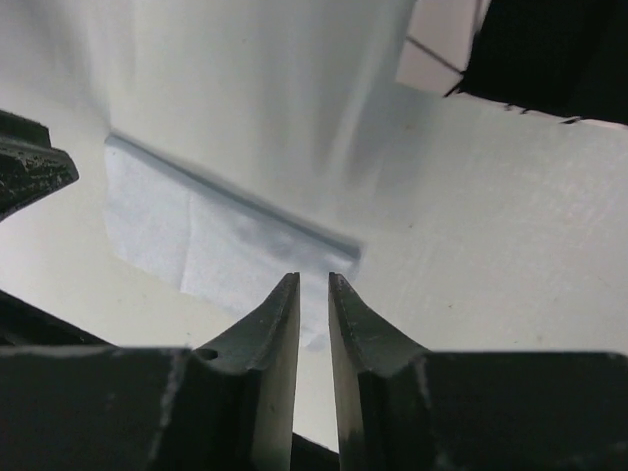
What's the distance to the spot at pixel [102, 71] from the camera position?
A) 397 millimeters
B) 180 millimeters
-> B)
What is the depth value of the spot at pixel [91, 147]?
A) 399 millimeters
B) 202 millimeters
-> B)
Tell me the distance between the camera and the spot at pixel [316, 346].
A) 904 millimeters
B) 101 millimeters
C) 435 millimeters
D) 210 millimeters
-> D)
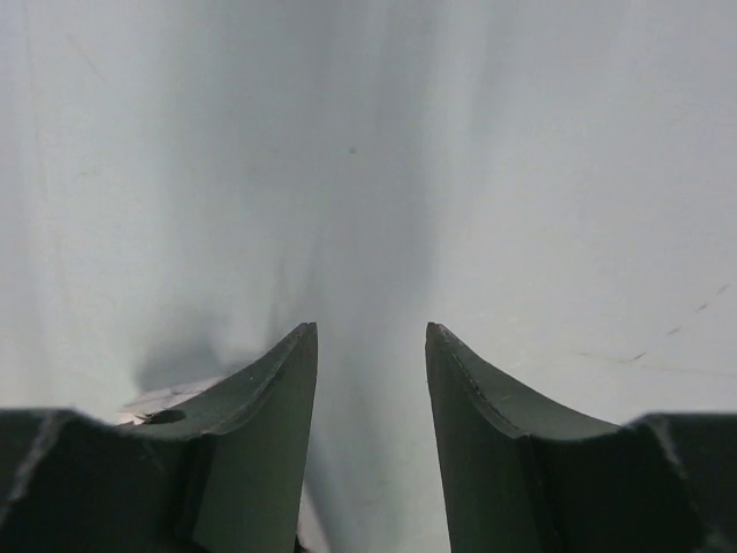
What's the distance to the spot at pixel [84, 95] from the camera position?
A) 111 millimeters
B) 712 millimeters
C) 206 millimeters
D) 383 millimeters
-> C)
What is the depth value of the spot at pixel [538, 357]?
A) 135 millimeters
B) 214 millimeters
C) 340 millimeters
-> B)
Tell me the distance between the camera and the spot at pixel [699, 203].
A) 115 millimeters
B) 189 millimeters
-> B)
